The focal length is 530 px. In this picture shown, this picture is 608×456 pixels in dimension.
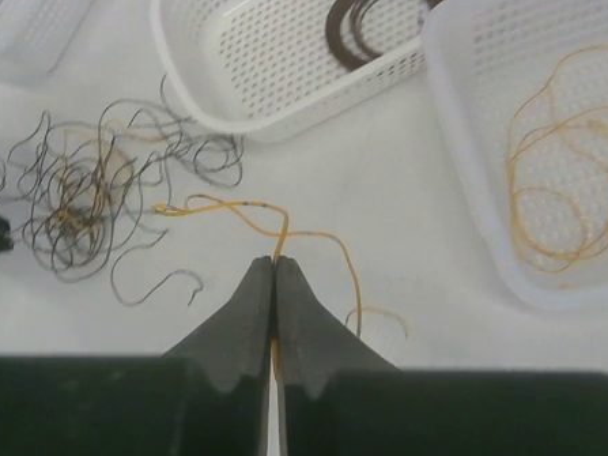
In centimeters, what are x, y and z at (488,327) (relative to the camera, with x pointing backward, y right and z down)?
(-47.0, 16.1, 8.6)

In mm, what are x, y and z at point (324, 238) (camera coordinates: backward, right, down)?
(-525, 20, 9)

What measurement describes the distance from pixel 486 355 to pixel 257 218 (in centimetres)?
25.1

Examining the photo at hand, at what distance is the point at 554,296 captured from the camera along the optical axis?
14.28 inches

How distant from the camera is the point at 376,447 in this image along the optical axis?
3.1cm

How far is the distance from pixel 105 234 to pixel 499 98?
0.436 m

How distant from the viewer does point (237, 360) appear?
78 millimetres

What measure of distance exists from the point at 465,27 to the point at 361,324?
0.276m

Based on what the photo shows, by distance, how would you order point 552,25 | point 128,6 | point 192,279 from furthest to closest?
1. point 128,6
2. point 192,279
3. point 552,25

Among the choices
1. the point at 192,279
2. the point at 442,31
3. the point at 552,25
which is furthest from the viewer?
the point at 192,279

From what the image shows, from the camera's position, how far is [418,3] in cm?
56.0

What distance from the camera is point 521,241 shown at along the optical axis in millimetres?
468

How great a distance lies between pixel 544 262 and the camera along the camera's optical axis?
1.502 feet

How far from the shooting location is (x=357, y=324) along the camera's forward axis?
1.626ft

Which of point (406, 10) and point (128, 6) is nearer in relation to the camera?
point (406, 10)

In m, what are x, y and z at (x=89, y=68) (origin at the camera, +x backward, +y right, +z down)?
(-0.658, -0.276, -0.206)

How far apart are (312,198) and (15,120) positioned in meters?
0.421

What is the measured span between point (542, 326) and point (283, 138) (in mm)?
295

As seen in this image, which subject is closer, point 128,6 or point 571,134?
point 571,134

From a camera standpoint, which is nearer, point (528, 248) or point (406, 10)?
point (528, 248)

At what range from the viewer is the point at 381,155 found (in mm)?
532

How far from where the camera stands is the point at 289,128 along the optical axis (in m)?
0.512

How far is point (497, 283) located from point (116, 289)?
383 mm
